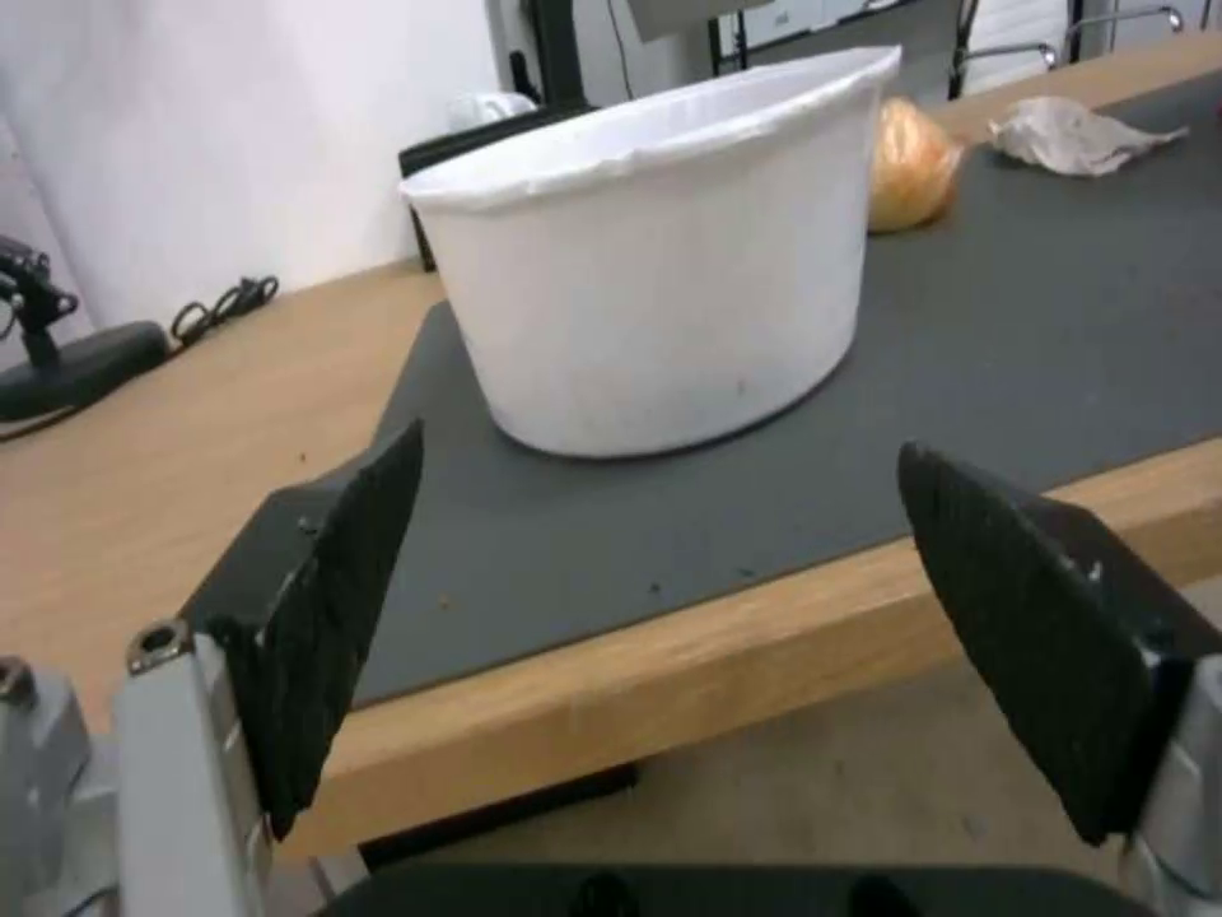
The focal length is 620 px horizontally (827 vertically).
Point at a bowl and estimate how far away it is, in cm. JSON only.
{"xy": [662, 269], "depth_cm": 20.8}
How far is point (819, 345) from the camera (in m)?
0.252
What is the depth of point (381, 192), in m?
0.749
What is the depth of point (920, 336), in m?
0.277
